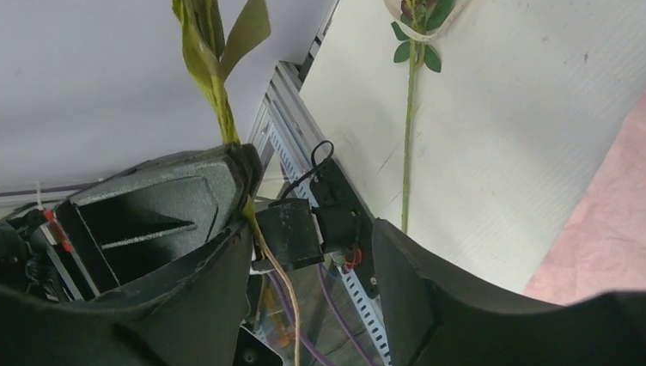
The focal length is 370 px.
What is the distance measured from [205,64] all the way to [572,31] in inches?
11.51

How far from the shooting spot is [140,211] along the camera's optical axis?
143 mm

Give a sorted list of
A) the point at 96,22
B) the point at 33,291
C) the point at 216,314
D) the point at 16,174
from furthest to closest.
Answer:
1. the point at 16,174
2. the point at 96,22
3. the point at 33,291
4. the point at 216,314

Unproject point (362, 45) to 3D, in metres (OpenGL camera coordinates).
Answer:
(0.051, 0.177, -0.467)

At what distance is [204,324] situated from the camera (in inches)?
3.16

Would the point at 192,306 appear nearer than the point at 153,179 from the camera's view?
Yes

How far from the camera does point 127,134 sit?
61.6 centimetres

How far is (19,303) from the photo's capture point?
0.112ft

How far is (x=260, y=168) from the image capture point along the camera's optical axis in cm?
13.3

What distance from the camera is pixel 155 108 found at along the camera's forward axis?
0.603 metres

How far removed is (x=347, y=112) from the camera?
50.4 cm

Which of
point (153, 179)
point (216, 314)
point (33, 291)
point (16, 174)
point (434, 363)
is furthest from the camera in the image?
point (16, 174)

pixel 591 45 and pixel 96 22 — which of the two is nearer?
pixel 591 45

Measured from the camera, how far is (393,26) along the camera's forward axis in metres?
0.422

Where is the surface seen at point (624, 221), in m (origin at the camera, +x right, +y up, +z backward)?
(0.216, -0.027, -0.265)

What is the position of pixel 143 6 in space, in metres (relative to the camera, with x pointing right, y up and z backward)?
(-0.235, 0.232, -0.471)

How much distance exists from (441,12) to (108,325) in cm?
39.2

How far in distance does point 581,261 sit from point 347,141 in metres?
0.301

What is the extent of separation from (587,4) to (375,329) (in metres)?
0.426

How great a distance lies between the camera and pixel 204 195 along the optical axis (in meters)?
0.130

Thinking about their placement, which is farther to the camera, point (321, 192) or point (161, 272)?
point (321, 192)

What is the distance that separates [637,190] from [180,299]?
0.308 meters

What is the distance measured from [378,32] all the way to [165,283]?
1.415ft
